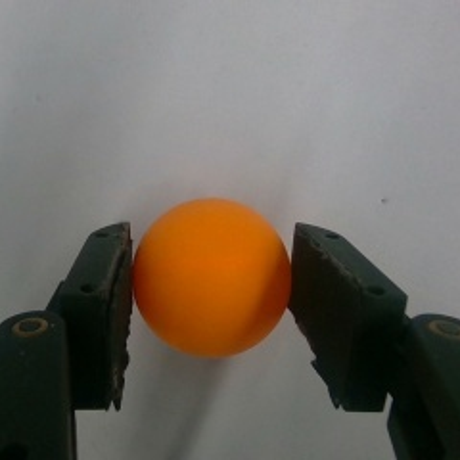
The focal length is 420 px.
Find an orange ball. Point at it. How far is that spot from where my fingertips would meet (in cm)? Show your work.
Where the fingertips would meet: pixel (211, 257), depth ≈ 11.4 cm
Orange ball: pixel (211, 261), depth ≈ 8.0 cm
Ahead = object depth - fingertip depth = 8.0 - 11.4 = -3.4 cm
Right of the fingertips ≈ -0.3 cm
Down from the fingertips ≈ -0.1 cm
Total distance = √(ahead² + right² + down²) = √((-3.4)² + (-0.3)² + (-0.1)²) = 3.4 cm
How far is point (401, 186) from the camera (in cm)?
13.2
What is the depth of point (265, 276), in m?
0.08
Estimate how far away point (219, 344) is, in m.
0.08
